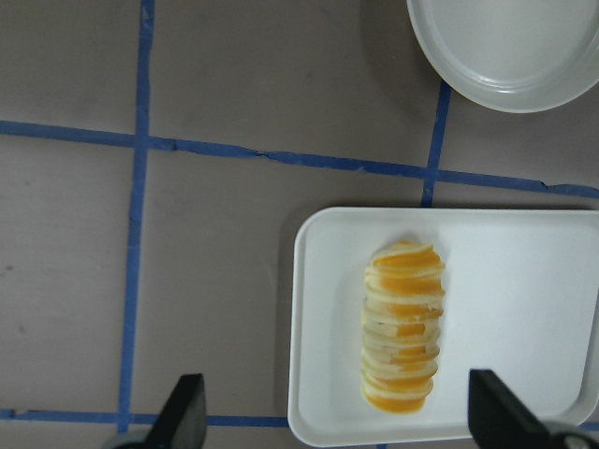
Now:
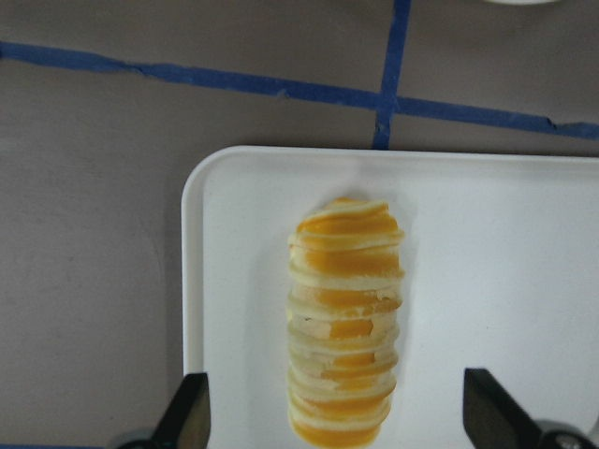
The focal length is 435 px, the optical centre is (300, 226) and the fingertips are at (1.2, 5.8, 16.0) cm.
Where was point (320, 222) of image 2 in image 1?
[391, 259]
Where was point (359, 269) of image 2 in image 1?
[417, 290]
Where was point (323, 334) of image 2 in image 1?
[392, 334]
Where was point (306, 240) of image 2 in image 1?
[381, 271]
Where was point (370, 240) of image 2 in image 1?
[423, 271]
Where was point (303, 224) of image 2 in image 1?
[378, 259]
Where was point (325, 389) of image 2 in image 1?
[392, 371]
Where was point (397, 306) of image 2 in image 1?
[440, 314]
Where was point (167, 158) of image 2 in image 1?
[282, 215]
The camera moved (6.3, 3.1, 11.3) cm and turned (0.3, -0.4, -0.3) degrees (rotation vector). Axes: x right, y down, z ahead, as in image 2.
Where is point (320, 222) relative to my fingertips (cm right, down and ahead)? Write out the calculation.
Match in image 1: (391, 259)
Lens distortion: small
With the camera's turn undone = (391, 259) rotated by (-0.3, 0.4, 0.3) degrees = (394, 262)
Parallax in x = 394 - 320 = 74 px
Pixels from centre = 394 - 300 = 94 px
Depth = (focal length * move right - pixels from centre * move ahead) / parallax = (435 * 6.3 - 94 * 11.3) / 74 = (2740.5 - 1062.2) / 74 = 1678.3 / 74 = 22.7 cm
Right of the camera = (x - centre x) * depth / focal length = (320 - 300) * 22.7 / 435 = 1.0 cm
Down from the camera = (y - centre y) * depth / focal length = (222 - 226) * 22.7 / 435 = -0.2 cm
Offset = (right, down, depth) - fingertips = (1.0, -0.2, 22.7) - (1.2, 5.8, 16.0) = (-0.2, -6.0, 6.7) cm
Between the fingers? no
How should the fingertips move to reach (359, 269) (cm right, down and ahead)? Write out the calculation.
Match in image 1: (417, 290)
Lens distortion: small
With the camera's turn undone = (417, 290) rotated by (-0.3, 0.4, 0.3) degrees = (420, 293)
Parallax in x = 420 - 359 = 61 px
Pixels from centre = 420 - 300 = 120 px
Depth = (focal length * move right - pixels from centre * move ahead) / parallax = (435 * 6.3 - 120 * 11.3) / 61 = (2740.5 - 1356) / 61 = 1384.5 / 61 = 22.7 cm
Right of the camera = (x - centre x) * depth / focal length = (359 - 300) * 22.7 / 435 = 3.1 cm
Down from the camera = (y - centre y) * depth / focal length = (269 - 226) * 22.7 / 435 = 2.2 cm
Offset = (right, down, depth) - fingertips = (3.1, 2.2, 22.7) - (1.2, 5.8, 16.0) = (1.9, -3.6, 6.7) cm
Between the fingers? no
